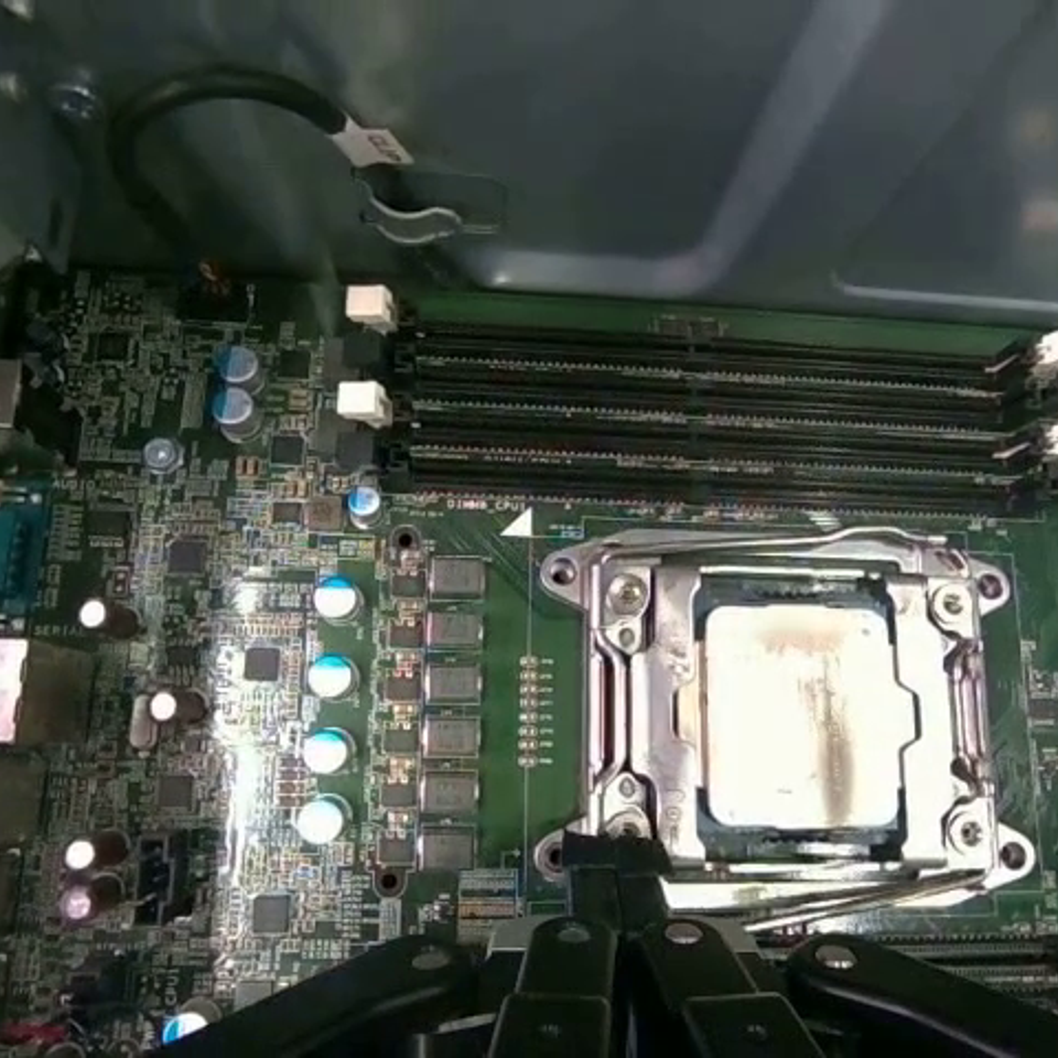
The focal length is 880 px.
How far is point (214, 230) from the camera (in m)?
0.175
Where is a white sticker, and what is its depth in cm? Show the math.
Pixel: (364, 144)
Opposite edges: (331, 138), (410, 158)
Span in pixels = sqrt((410 - 331)^2 + (158 - 138)^2) = 81 px
Physical span ≈ 1.4 cm
Distance from the camera = focal length * physical span / span in pixels = 880 * 1.4 / 81 = 15.2 cm
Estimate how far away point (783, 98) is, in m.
0.142
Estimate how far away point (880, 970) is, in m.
0.104
